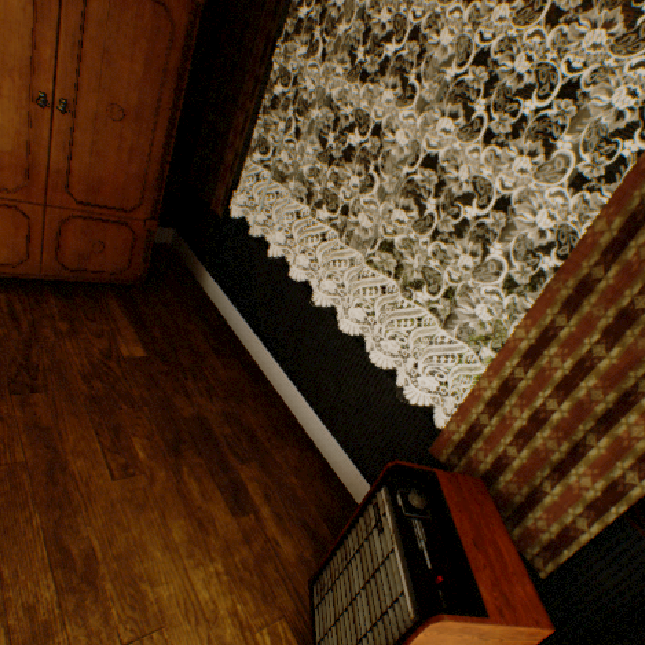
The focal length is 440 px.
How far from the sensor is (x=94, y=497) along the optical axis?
6.70 feet

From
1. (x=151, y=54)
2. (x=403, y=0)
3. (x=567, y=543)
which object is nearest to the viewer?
(x=567, y=543)

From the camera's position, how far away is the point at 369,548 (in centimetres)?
163

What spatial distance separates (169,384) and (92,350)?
0.52 metres

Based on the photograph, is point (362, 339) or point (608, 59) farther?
point (362, 339)

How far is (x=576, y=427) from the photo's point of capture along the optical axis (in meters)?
1.58

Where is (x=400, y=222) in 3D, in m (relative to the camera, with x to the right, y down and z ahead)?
(2.27, -2.78, 12.69)

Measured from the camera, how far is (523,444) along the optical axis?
1.72 metres

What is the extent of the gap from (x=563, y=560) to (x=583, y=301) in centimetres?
100

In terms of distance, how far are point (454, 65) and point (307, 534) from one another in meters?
2.54

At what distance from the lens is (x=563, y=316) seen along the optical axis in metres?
1.63

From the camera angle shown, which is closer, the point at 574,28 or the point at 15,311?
the point at 574,28

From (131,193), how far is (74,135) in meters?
0.46

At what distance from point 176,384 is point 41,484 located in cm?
99

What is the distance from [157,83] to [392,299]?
496 centimetres

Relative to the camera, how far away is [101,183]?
3057 millimetres

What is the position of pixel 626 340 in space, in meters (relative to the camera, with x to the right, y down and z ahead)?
(1.06, 0.07, 1.46)

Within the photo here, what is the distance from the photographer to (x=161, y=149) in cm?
313

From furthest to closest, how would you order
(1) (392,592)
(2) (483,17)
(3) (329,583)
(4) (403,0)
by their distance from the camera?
(4) (403,0)
(2) (483,17)
(3) (329,583)
(1) (392,592)

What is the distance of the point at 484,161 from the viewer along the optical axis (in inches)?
83.0

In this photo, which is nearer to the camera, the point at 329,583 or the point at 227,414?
the point at 329,583

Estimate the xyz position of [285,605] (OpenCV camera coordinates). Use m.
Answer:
(-0.17, 1.30, 1.91)

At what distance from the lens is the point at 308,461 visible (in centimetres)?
273
